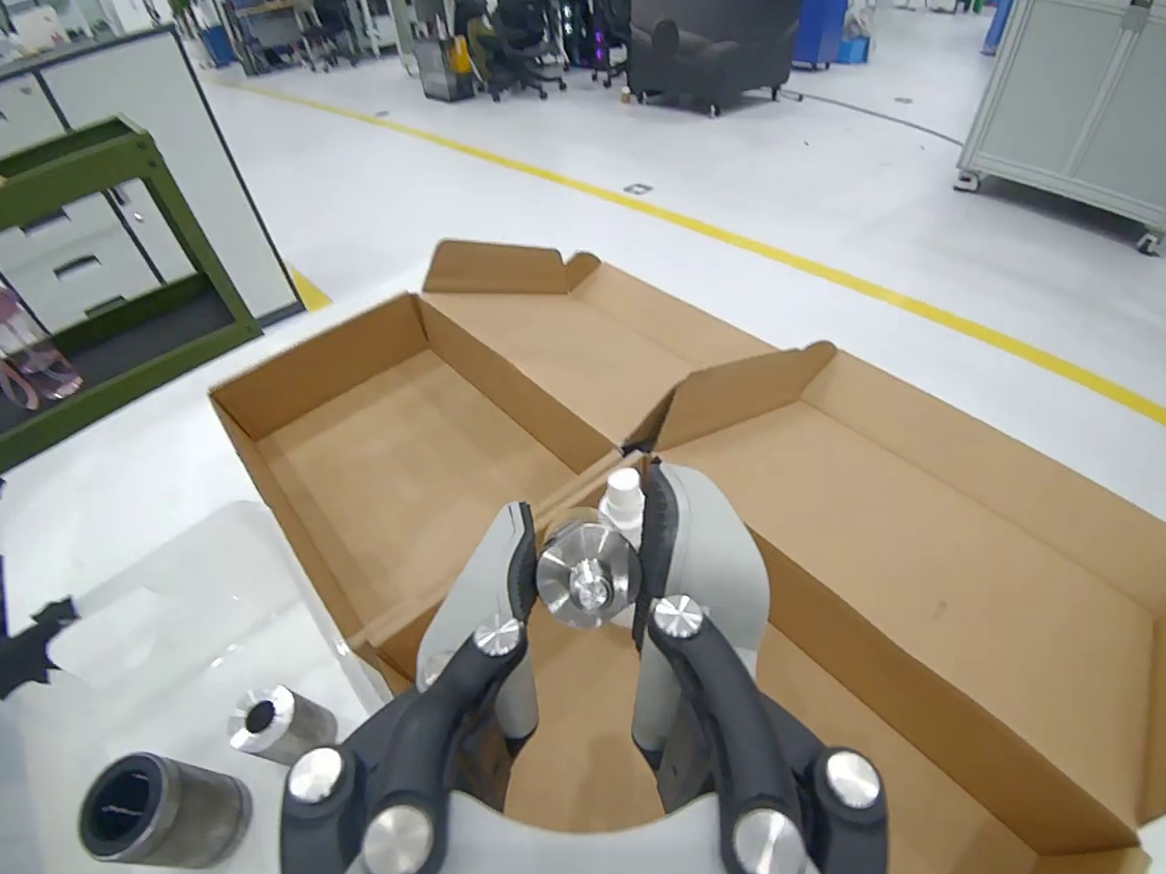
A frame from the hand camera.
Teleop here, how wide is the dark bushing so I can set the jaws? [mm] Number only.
55

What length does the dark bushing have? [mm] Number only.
82

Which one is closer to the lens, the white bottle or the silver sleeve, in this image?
white bottle

